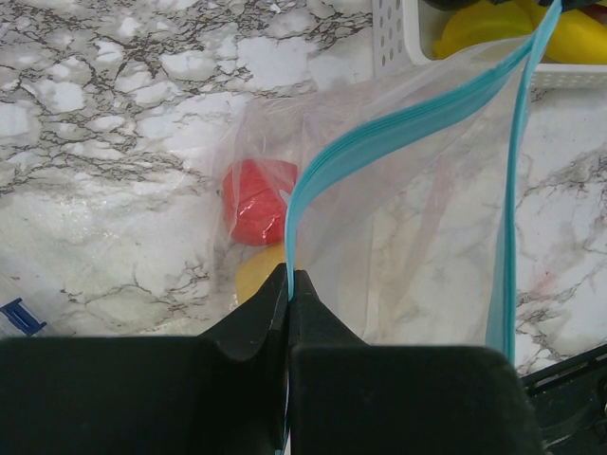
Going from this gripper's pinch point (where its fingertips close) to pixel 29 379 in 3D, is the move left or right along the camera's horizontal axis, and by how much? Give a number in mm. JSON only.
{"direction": "left", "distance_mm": 17}

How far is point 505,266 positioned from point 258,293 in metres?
0.339

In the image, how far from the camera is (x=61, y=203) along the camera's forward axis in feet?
0.905

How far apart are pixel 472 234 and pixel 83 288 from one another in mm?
347

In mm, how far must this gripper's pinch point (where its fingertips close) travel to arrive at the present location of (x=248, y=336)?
70

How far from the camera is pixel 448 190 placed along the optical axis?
0.350 m

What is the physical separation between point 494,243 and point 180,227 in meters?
0.298

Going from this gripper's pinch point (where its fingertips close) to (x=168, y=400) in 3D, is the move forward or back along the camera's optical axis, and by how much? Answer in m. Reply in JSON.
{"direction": "back", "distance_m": 0.118}

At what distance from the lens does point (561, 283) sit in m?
0.395

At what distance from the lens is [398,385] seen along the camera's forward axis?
30 millimetres

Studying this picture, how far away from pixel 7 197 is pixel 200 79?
16.6 cm

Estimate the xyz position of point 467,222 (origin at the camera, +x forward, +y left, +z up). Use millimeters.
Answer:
(359, -156, 9)

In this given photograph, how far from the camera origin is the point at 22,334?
0.795ft

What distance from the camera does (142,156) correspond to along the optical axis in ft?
0.936

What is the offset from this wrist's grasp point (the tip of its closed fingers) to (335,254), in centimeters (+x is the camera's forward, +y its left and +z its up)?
(18.1, -3.2, -0.1)

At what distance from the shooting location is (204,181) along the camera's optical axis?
0.978ft

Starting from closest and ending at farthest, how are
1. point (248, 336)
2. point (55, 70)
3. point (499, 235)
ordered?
point (248, 336), point (55, 70), point (499, 235)

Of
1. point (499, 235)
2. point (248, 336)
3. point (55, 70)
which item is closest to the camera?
point (248, 336)

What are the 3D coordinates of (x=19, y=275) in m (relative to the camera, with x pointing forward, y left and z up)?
(0.275, 0.215, -0.033)

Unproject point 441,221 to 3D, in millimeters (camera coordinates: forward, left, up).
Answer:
(352, -129, 10)

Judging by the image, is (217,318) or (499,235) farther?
(499,235)

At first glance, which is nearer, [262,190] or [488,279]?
[262,190]

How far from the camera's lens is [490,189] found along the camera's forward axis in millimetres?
361

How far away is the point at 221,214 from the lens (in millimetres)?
304

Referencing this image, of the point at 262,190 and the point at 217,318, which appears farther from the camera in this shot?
the point at 217,318

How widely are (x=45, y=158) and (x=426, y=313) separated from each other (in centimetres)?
34.8

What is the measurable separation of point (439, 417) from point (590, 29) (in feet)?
1.239
